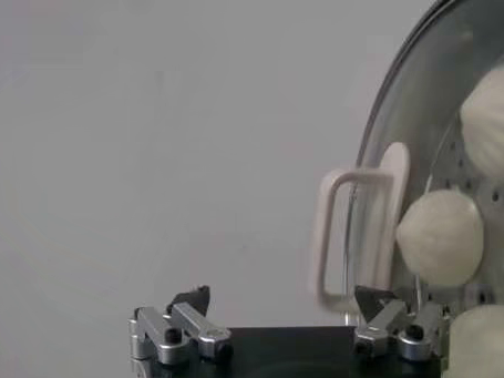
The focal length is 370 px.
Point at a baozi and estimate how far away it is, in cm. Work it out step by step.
Position in the image: (441, 235)
Edges: (439, 190), (439, 286)
Span in pixels = 286 - 190 = 96 px
Real span ≈ 7.7 cm
Distance = focal length · real span / span in pixels = 370 · 7.7 / 96 = 29.7 cm
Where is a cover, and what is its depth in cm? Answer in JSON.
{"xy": [393, 101], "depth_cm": 30.7}
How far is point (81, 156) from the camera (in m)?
0.506
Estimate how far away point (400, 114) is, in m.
0.313
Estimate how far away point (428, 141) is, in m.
0.321
